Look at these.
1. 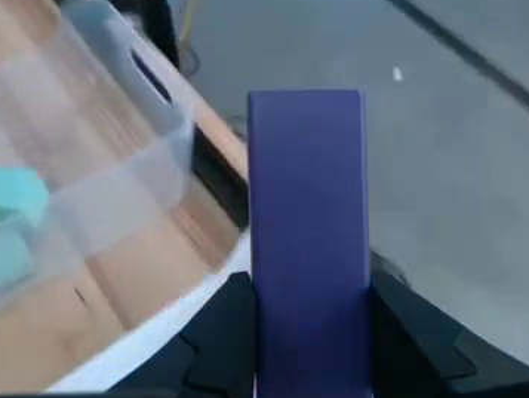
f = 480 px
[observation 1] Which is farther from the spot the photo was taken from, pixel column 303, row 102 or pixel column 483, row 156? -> Pixel column 483, row 156
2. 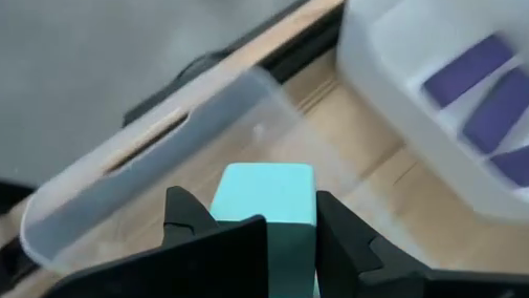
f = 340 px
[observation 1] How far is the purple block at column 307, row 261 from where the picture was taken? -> Approx. 3.7 inches
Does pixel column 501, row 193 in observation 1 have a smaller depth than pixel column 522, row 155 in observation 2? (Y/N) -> N
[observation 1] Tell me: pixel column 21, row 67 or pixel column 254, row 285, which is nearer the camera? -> Pixel column 254, row 285
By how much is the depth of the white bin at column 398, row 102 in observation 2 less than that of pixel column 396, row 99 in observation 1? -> 54.3 inches
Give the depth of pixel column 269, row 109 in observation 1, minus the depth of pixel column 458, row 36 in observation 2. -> -7.2 inches
